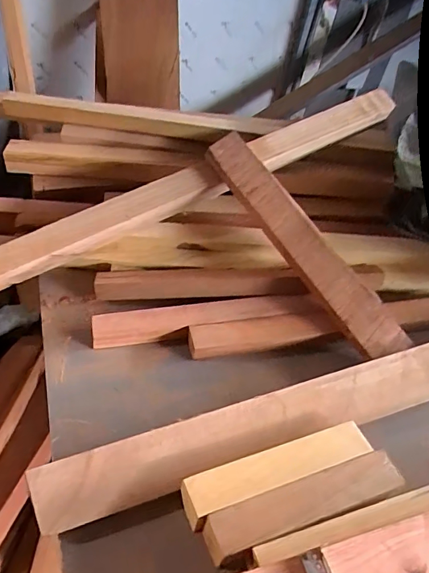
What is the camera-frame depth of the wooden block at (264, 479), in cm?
50.0
